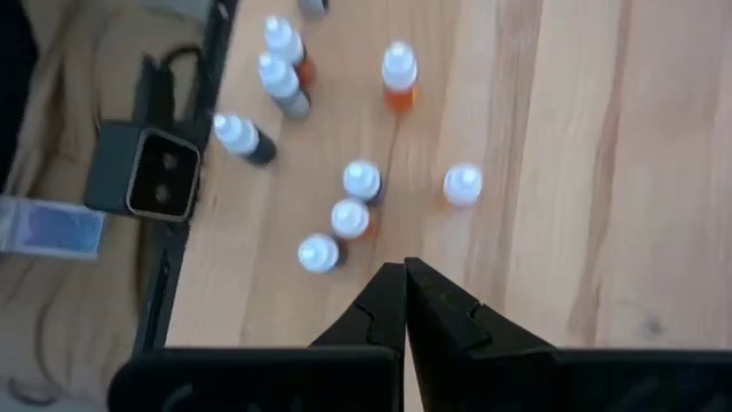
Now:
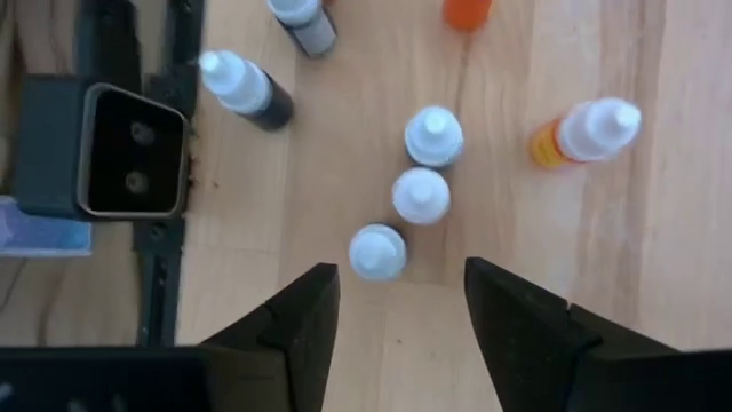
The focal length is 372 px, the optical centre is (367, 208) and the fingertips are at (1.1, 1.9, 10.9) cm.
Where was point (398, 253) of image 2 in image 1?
[332, 255]
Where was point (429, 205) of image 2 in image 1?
[353, 224]
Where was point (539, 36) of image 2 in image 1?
[447, 119]
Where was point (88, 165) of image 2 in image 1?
[135, 179]
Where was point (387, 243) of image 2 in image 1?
[324, 248]
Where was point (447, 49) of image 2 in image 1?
[385, 122]
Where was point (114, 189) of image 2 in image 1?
[147, 197]
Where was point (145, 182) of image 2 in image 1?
[168, 194]
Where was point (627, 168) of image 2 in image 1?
[501, 212]
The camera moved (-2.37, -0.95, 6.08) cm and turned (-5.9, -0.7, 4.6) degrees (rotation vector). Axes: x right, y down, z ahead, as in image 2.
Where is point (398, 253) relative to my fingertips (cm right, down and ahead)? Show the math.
Match in image 1: (332, 255)
Lens distortion: small
Without the rotation = (332, 255) rotated by (5.9, 0.7, -4.6) degrees = (339, 219)
Shift in x = 339 - 398 = -59 px
Pixels from centre = 339 - 367 = -28 px
Depth = (focal length * move right - pixels from centre * move ahead) / shift = (372 * (-2.37) - (-28) * 6.08) / (-59) = (-881.64 - (-170.24)) / (-59) = -711.4 / (-59) = 12.1 cm
Right of the camera = (x - centre x) * depth / focal length = (398 - 367) * 12.1 / 372 = 1.0 cm
Down from the camera = (y - centre y) * depth / focal length = (253 - 208) * 12.1 / 372 = 1.5 cm
Offset = (right, down, depth) - fingertips = (1.0, 1.5, 12.1) - (1.1, 1.9, 10.9) = (-0.1, -0.4, 1.2) cm
Is that point where the fingertips would close? maybe
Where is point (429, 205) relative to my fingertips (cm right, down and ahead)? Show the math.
Match in image 1: (353, 224)
Lens distortion: small
Without the rotation = (353, 224) rotated by (5.9, 0.7, -4.6) degrees = (357, 187)
Shift in x = 357 - 429 = -72 px
Pixels from centre = 357 - 367 = -10 px
Depth = (focal length * move right - pixels from centre * move ahead) / shift = (372 * (-2.37) - (-10) * 6.08) / (-72) = (-881.64 - (-60.8)) / (-72) = -820.84 / (-72) = 11.4 cm
Right of the camera = (x - centre x) * depth / focal length = (429 - 367) * 11.4 / 372 = 1.9 cm
Down from the camera = (y - centre y) * depth / focal length = (205 - 208) * 11.4 / 372 = -0.1 cm
Offset = (right, down, depth) - fingertips = (1.9, -0.1, 11.4) - (1.1, 1.9, 10.9) = (0.8, -2.0, 0.5) cm
Is that point where the fingertips would close? maybe
